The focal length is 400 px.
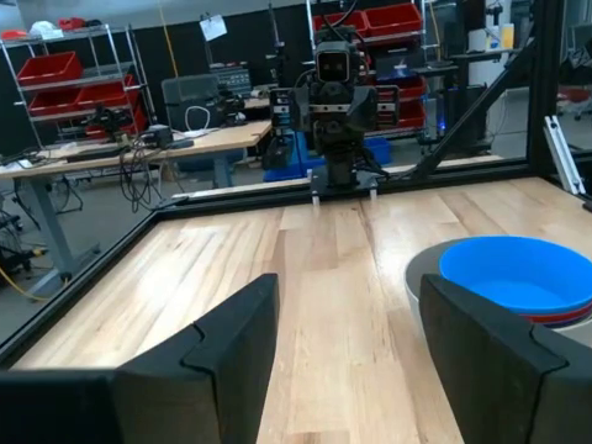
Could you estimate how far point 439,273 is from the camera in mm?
374

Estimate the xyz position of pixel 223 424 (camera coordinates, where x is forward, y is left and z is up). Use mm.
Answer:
(65, 12, -33)

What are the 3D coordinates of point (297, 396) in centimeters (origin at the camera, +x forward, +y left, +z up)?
(32.7, -0.2, -14.4)

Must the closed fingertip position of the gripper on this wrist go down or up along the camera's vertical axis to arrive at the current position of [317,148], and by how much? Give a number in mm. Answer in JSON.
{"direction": "up", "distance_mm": 155}

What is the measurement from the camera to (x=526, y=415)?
0.060m

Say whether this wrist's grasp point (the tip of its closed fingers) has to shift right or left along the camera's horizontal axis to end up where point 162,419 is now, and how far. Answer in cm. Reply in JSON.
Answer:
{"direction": "left", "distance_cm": 3.1}

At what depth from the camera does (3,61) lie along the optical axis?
418.5 centimetres

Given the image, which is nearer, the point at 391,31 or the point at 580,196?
the point at 580,196

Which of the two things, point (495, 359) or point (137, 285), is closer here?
point (495, 359)

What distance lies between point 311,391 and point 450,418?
0.111 metres

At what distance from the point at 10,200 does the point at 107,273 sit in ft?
11.935

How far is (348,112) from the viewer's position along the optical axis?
53.8cm

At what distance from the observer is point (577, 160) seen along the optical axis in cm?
72.2

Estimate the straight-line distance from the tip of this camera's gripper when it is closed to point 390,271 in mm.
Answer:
400

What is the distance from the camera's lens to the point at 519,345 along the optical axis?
2.51 inches

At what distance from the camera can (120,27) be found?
4063 mm

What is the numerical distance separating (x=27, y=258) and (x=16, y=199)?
0.500m

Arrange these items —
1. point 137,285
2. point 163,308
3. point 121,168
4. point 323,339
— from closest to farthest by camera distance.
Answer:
point 323,339
point 163,308
point 137,285
point 121,168

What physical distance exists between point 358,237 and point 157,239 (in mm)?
360

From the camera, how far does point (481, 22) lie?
411.2 centimetres

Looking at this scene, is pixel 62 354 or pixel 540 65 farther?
pixel 540 65

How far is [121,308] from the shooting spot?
1.660 ft

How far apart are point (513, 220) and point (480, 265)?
272 millimetres

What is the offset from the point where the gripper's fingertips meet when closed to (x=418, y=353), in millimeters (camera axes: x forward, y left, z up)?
(242, -95, -98)

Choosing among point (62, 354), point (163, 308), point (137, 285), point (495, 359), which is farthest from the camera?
point (137, 285)

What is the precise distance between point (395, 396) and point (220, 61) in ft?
13.964

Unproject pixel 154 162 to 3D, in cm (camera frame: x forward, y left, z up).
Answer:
(241.6, 83.6, 35.6)
